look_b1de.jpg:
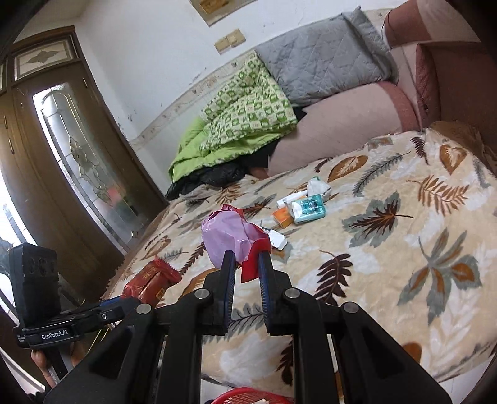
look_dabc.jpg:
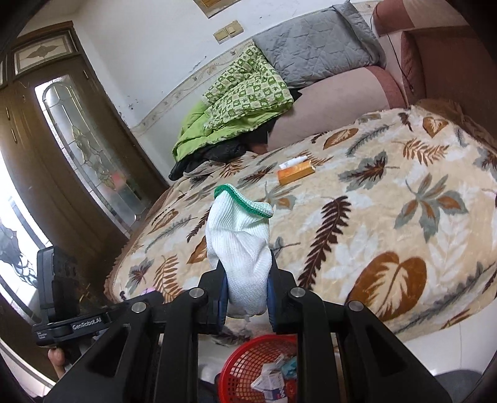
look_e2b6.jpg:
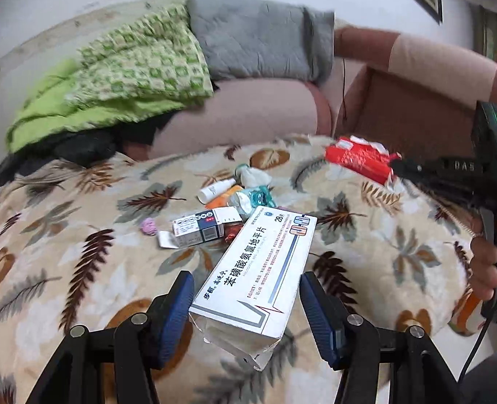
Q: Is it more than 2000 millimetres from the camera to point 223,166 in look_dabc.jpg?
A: Nope.
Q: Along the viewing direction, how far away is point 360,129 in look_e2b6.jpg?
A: 880 millimetres, roughly.
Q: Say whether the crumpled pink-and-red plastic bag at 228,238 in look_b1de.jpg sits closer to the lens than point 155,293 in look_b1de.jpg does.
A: Yep.
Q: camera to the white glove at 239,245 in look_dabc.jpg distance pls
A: Roughly 106 millimetres.
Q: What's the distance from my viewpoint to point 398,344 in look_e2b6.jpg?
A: 57 millimetres from the camera.
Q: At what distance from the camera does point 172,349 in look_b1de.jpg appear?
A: That's 46 millimetres.
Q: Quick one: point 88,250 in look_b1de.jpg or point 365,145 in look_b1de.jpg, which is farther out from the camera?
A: Looks like point 88,250 in look_b1de.jpg.
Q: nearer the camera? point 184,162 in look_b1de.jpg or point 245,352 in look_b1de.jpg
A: Pretty sure it's point 245,352 in look_b1de.jpg.
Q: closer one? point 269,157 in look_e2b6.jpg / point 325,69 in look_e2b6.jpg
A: Point 269,157 in look_e2b6.jpg, it seems.
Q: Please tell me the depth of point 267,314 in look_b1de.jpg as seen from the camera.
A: I'd say 67 millimetres.
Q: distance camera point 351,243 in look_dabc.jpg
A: Around 267 millimetres.
